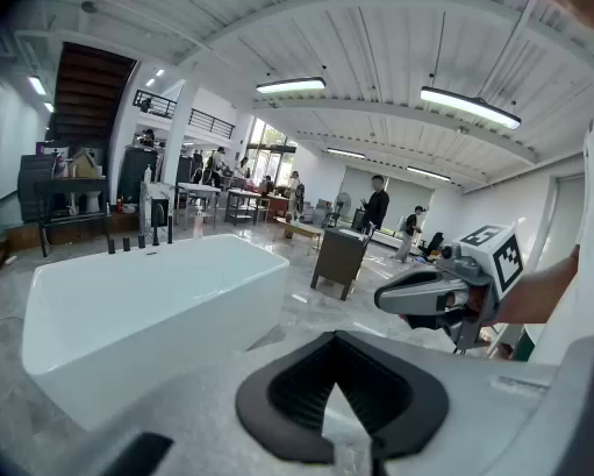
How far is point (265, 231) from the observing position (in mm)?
4337

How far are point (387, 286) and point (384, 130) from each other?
169.87 inches

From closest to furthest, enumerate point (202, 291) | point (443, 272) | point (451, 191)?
point (443, 272)
point (202, 291)
point (451, 191)

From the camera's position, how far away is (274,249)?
10.827 ft

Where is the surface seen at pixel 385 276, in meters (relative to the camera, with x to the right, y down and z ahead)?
(1.721, 0.753, 3.108)

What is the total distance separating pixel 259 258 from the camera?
4.819 ft

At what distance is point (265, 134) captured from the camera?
5.429 meters

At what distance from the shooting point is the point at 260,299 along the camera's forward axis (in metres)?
1.136

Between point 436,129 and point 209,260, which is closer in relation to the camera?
point 209,260

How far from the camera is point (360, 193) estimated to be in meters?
5.116

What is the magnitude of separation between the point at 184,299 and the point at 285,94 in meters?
3.806

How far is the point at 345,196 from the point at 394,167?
174.2 cm

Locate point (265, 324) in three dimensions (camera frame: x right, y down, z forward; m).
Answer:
(-0.259, 0.662, 1.285)

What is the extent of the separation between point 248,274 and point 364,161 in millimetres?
4942

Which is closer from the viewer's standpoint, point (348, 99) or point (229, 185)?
point (348, 99)

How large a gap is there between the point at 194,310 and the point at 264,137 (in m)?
6.004

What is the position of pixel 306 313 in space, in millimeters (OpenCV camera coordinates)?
(80, 770, 1698)

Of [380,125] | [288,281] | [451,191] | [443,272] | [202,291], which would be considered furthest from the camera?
[451,191]

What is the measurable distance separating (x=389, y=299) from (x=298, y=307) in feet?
5.693

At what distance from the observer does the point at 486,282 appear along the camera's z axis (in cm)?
12.0

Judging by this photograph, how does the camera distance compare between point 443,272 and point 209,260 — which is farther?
point 209,260

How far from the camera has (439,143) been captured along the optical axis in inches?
105.81

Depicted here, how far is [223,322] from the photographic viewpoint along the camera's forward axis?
878 millimetres
